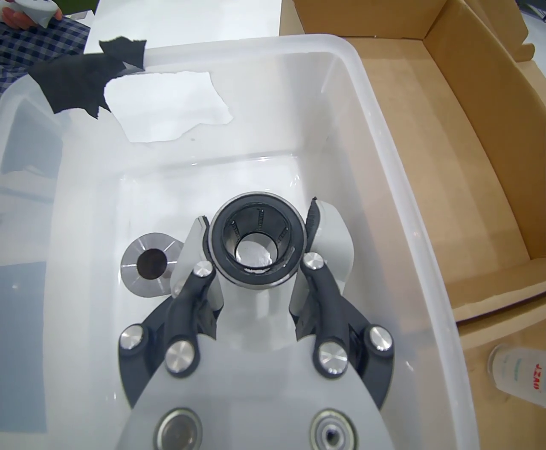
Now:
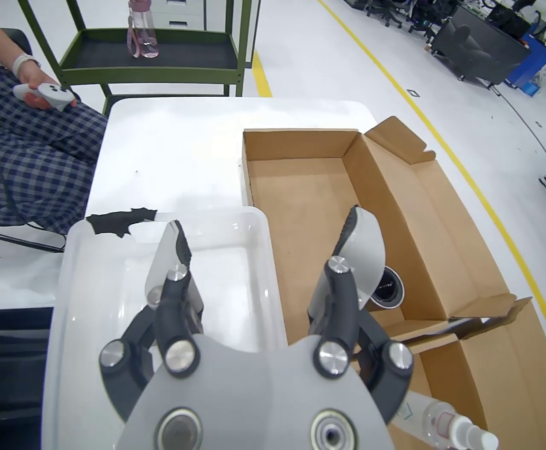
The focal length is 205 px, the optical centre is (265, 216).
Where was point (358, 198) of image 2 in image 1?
[453, 91]
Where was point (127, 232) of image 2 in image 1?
[103, 104]
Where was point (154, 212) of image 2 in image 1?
[141, 46]
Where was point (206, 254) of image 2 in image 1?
[238, 166]
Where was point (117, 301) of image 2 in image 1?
[114, 235]
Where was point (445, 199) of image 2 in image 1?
out of view
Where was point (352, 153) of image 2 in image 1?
[441, 28]
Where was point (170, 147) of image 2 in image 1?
[175, 33]
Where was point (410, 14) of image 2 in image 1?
out of view
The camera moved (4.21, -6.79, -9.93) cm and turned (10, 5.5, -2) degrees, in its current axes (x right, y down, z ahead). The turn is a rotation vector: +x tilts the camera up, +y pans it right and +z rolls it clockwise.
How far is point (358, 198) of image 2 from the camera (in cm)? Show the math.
In image 1: (453, 91)
Lens distortion: too large to triangulate
Estimated depth ≈ 37.3 cm
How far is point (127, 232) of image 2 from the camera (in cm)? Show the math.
In image 1: (103, 104)
Lens distortion: too large to triangulate
Estimated depth ≈ 22.0 cm
